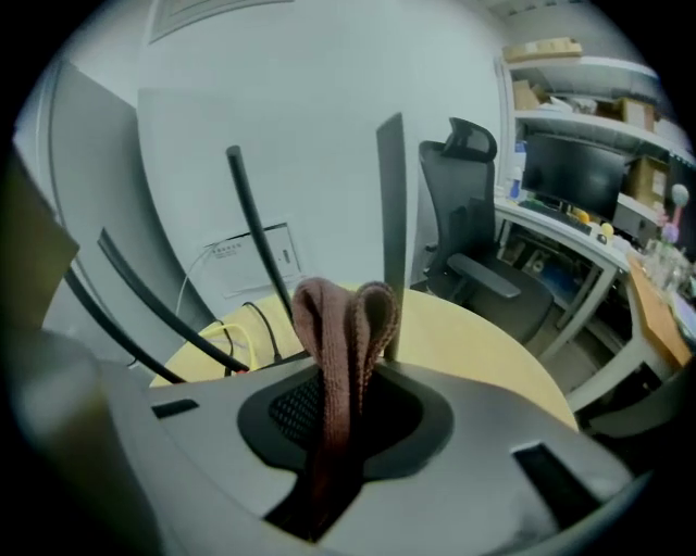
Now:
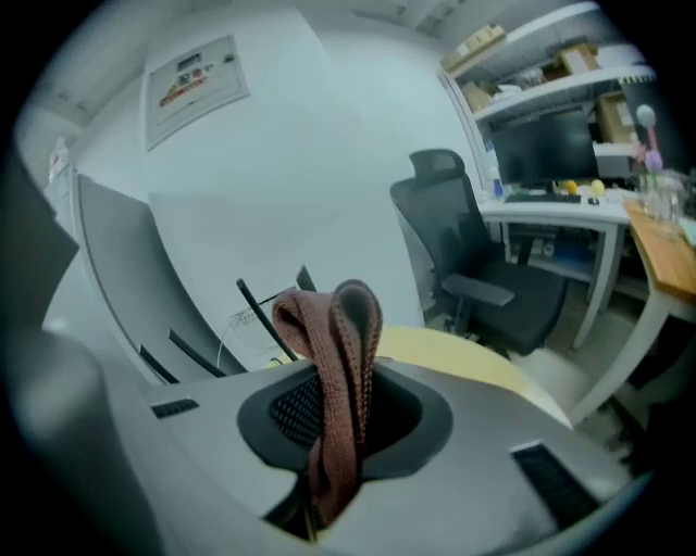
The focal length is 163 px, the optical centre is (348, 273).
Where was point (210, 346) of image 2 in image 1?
[172, 278]
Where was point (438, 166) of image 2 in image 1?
[471, 143]
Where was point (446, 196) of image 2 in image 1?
[469, 175]
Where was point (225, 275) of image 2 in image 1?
[204, 194]
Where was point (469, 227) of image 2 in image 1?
[480, 214]
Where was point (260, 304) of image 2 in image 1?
[240, 237]
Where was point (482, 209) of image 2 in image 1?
[496, 201]
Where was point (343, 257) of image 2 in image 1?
[349, 202]
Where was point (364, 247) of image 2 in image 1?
[375, 197]
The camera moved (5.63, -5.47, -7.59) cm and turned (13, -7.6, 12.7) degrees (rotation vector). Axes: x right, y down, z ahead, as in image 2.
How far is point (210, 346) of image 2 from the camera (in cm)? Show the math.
In image 1: (172, 278)
Lens distortion: too large to triangulate
Depth ≈ 62.4 cm
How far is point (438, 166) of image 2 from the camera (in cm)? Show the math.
In image 1: (471, 143)
Lens distortion: too large to triangulate
Depth ≈ 61.1 cm
